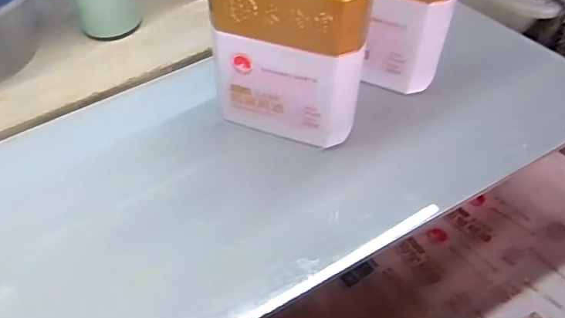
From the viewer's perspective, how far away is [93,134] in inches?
16.86

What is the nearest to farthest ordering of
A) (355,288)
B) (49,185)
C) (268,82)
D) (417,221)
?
(268,82), (49,185), (355,288), (417,221)

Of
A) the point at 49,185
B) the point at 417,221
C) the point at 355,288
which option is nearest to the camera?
the point at 49,185

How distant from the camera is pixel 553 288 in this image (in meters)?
0.470

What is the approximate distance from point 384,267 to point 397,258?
16 mm

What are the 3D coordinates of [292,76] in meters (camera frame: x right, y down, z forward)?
(0.006, -0.060, 0.361)

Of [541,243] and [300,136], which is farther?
[541,243]

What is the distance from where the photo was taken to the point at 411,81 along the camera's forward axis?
436 millimetres

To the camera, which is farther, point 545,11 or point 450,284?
point 545,11

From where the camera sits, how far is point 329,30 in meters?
0.325

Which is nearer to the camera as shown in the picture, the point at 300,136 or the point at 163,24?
the point at 300,136

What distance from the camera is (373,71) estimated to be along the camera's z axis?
0.447 m

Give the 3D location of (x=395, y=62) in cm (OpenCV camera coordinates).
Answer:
(9.2, -8.1, 43.0)

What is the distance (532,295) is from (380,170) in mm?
158

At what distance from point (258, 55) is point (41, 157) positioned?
21.5cm

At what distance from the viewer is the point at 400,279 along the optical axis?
18.40 inches

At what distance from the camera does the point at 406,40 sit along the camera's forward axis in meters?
0.413

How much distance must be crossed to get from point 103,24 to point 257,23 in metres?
0.215

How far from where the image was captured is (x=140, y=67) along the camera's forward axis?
0.458m

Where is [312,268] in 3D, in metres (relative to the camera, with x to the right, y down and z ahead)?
(0.017, 0.070, 0.332)

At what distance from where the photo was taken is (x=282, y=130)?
1.332 feet

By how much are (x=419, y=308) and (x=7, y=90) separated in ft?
1.343

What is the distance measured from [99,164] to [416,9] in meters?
0.295
